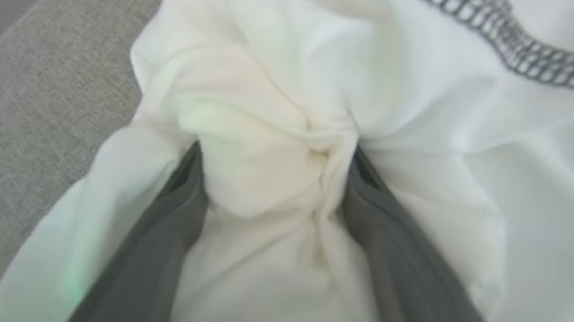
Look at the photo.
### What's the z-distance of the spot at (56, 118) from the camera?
~3.9 in

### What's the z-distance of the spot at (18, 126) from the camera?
~3.9 in

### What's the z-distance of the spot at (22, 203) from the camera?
~3.8 in

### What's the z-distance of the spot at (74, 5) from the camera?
~4.0 in

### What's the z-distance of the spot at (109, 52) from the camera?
~3.9 in

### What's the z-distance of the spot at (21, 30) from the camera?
~4.1 in

